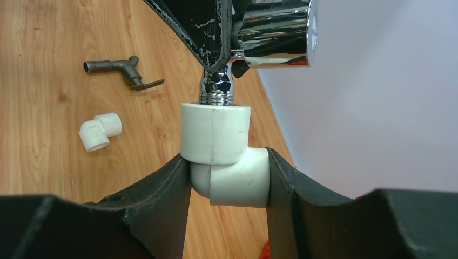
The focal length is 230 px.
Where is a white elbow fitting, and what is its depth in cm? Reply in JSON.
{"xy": [100, 128], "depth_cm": 34.4}
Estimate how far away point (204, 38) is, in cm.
10.6
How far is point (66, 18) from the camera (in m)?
0.42
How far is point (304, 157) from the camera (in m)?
0.73
